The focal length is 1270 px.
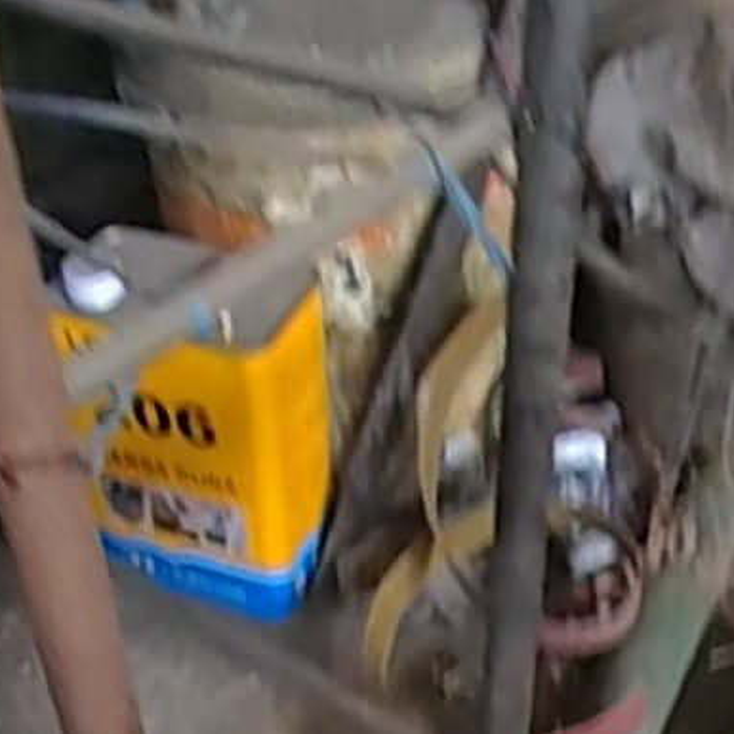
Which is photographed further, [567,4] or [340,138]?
[340,138]

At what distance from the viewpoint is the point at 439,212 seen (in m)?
0.83

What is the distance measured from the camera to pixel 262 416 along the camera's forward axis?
32.41 inches

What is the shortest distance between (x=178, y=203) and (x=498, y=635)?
382mm

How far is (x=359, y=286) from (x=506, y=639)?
1.080 ft

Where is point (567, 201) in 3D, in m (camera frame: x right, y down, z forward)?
(0.075, -0.062, 0.491)

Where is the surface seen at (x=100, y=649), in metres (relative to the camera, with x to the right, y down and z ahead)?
(-0.076, 0.080, 0.352)

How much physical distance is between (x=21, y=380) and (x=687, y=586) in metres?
0.67

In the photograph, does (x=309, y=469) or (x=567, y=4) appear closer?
(x=567, y=4)

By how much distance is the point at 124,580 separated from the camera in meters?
0.89

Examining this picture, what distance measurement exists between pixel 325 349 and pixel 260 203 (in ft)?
0.37

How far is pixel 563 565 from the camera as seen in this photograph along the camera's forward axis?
3.058 feet

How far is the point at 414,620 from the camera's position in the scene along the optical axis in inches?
34.76

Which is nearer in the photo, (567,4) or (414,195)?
(567,4)

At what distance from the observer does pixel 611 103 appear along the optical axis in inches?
36.65

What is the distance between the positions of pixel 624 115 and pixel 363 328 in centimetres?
23.9

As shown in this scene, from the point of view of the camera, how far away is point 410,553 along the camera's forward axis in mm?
835

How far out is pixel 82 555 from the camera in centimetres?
33.2

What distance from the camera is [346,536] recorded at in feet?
2.98

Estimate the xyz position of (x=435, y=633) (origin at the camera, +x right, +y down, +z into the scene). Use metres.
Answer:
(0.048, 0.189, 0.888)

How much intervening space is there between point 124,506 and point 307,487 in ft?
0.44
